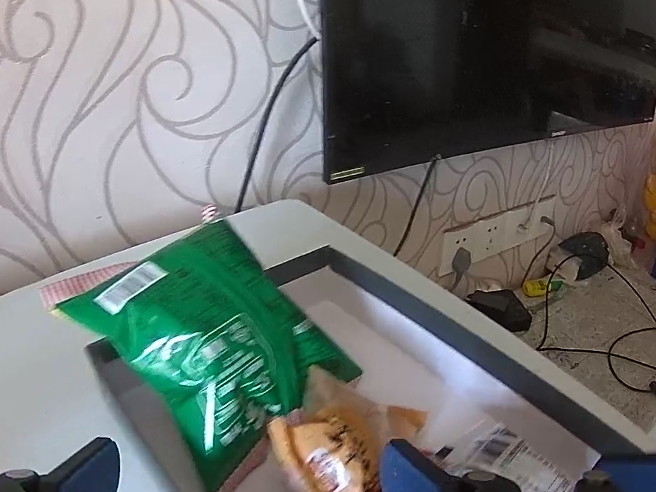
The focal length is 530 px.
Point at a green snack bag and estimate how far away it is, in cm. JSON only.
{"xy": [200, 320], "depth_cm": 22.8}
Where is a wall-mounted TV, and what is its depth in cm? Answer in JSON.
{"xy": [488, 16], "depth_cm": 51.6}
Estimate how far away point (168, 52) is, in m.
0.471
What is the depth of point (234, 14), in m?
0.477
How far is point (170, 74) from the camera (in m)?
0.485
